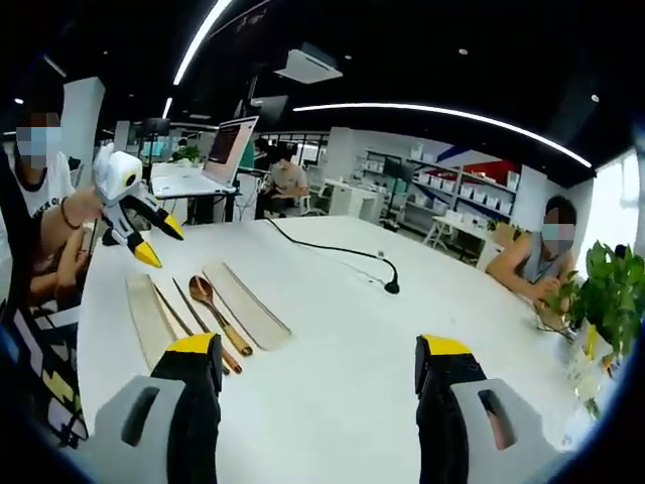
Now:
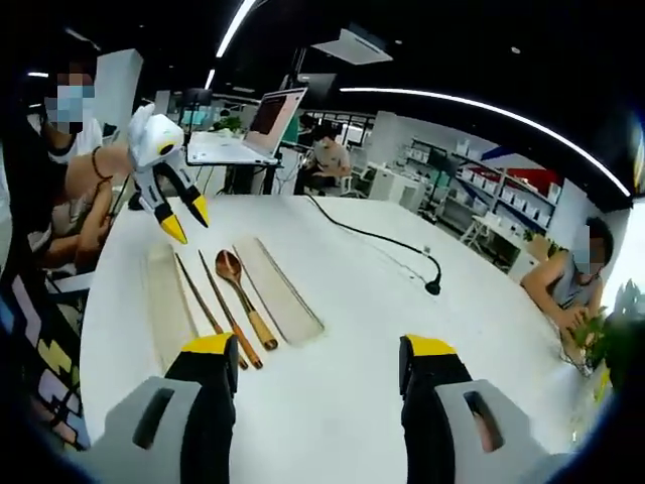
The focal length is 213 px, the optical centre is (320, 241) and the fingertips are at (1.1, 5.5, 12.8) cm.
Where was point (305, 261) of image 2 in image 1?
[270, 279]
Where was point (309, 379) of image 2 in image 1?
[285, 378]
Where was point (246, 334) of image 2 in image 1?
[224, 344]
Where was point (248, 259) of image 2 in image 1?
[217, 282]
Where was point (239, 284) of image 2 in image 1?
[212, 304]
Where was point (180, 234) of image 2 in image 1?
[154, 259]
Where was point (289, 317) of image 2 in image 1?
[260, 327]
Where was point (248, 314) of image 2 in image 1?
[223, 328]
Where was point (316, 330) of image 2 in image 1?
[286, 336]
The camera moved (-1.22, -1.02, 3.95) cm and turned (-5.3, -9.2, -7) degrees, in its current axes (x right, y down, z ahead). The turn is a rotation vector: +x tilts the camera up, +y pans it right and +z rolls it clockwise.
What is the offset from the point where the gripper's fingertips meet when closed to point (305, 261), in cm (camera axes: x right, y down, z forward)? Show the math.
Same point in image 1: (270, 279)
Lens distortion: small
Without the rotation = (270, 279) rotated by (5.3, 9.2, 7) degrees = (302, 254)
Shift in y = 254 - 261 = -7 px, too small to triangulate
Depth: about 39.4 cm
Right of the camera = (x - centre x) * depth / focal length = (305 - 320) * 39.4 / 213 = -2.8 cm
Down from the camera = (y - centre y) * depth / focal length = (261 - 241) * 39.4 / 213 = 3.7 cm
Offset = (right, down, depth) - fingertips = (-2.8, 3.7, 39.4) - (1.1, 5.5, 12.8) = (-3.9, -1.8, 26.6) cm
Would closing now pinch that exact spot? no
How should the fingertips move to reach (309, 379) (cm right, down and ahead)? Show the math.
Same point in image 1: (285, 378)
Lens distortion: noticeable, but triangulation still works here
Without the rotation = (285, 378) rotated by (5.3, 9.2, 7) degrees = (306, 347)
Shift in y = 347 - 379 = -32 px
Pixels from centre = 347 - 241 = 106 px
Depth = (focal length * move down - pixels from centre * move ahead) / shift = (213 * (-1.02) - 106 * 3.95) / (-32) = (-217.26 - 418.7) / (-32) = -635.96 / (-32) = 19.9 cm
Right of the camera: about -1.1 cm
Down from the camera: about 15.3 cm
Offset = (right, down, depth) - fingertips = (-1.1, 15.3, 19.9) - (1.1, 5.5, 12.8) = (-2.2, 9.8, 7.1) cm
Would closing now pinch that exact spot? no
